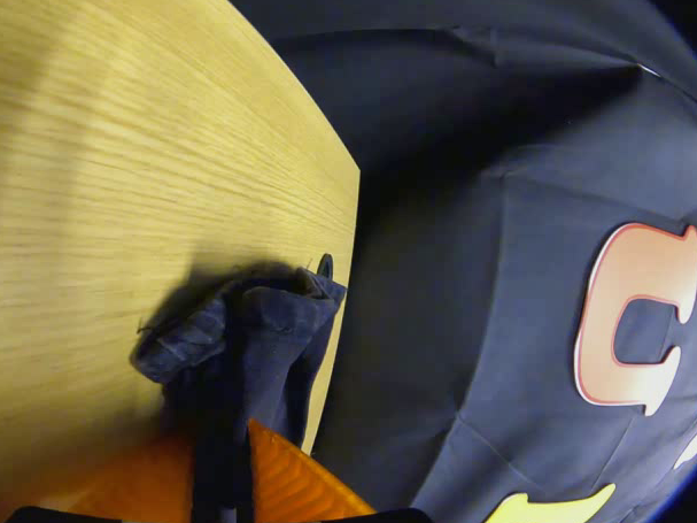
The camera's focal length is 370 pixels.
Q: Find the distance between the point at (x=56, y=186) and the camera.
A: 55 millimetres or so.
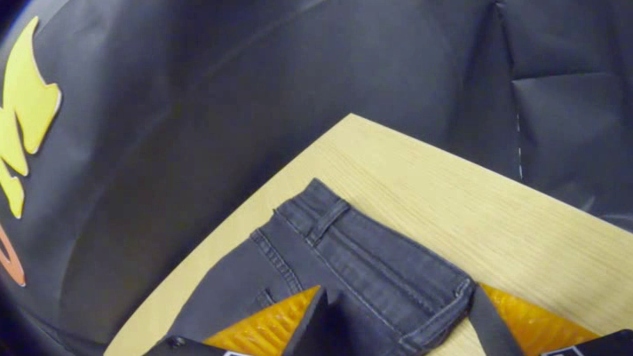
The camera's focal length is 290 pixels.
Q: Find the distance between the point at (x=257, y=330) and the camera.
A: 103 millimetres or so.
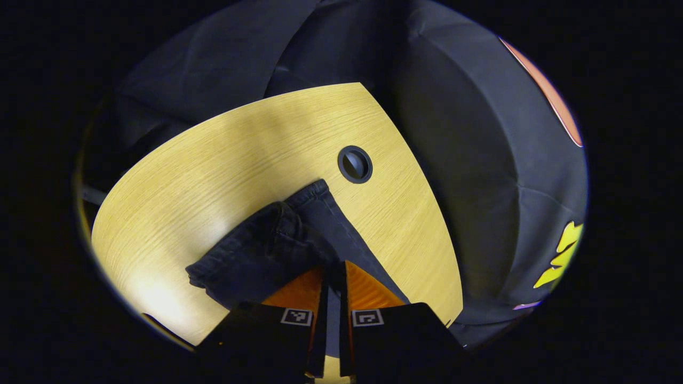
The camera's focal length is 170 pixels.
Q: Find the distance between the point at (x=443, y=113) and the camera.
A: 195 millimetres or so.
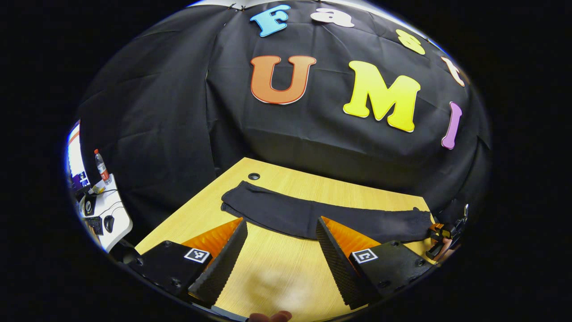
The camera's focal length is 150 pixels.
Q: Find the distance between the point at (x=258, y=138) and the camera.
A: 672 millimetres or so.
